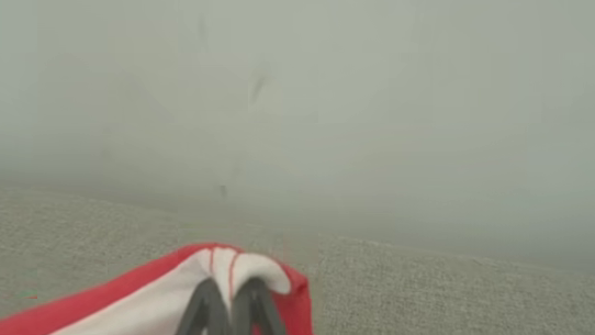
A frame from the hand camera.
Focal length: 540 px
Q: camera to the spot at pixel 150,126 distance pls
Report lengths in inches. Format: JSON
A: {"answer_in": 15.0}
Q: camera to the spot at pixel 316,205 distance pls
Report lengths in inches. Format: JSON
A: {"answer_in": 15.2}
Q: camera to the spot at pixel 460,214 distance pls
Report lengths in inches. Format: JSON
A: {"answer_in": 14.4}
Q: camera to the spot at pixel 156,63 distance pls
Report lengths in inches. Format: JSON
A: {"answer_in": 13.9}
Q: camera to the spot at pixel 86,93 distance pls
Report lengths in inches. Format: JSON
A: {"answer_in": 14.8}
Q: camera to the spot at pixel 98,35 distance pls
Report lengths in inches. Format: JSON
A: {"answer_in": 13.8}
